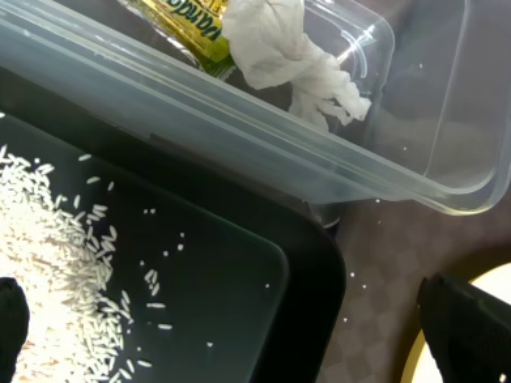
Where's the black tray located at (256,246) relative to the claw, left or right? Right.
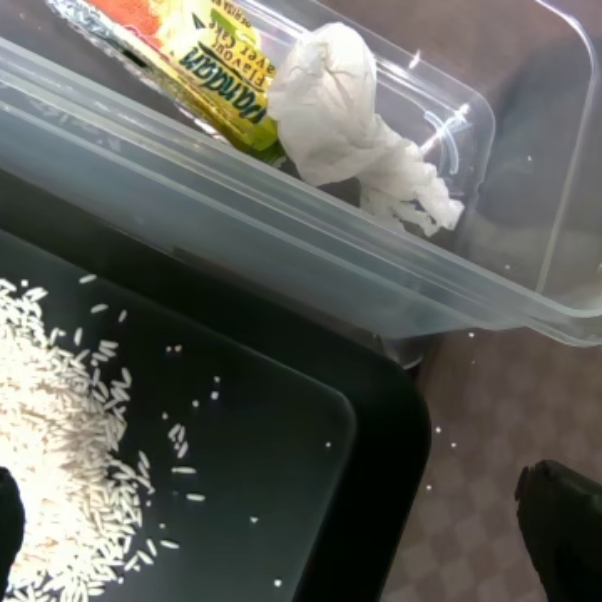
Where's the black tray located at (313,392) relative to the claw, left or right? Right.
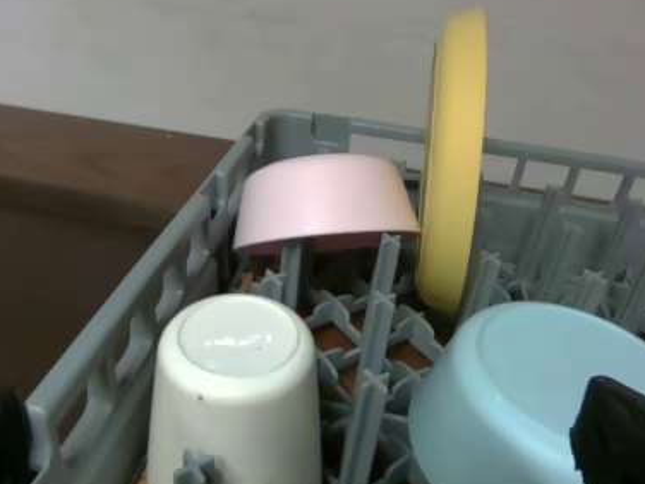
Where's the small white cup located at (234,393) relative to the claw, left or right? Left.
